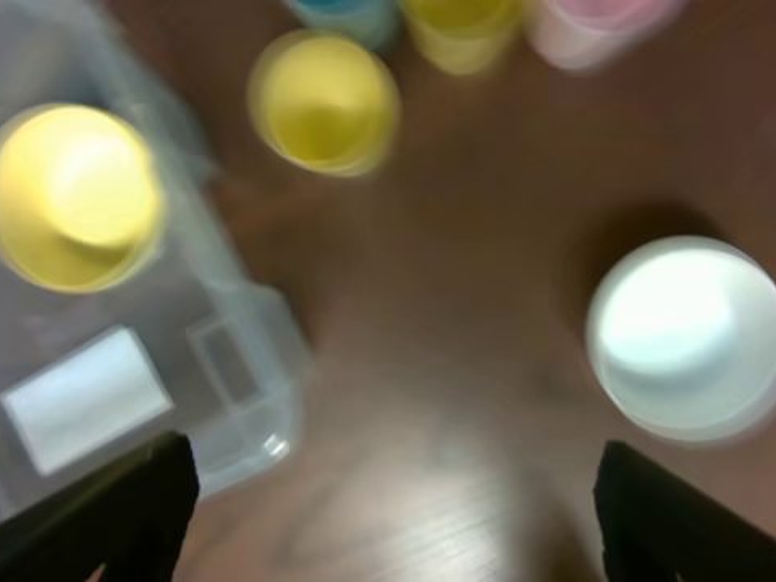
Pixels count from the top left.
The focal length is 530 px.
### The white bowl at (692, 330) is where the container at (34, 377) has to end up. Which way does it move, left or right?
right

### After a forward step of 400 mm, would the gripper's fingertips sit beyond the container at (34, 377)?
yes

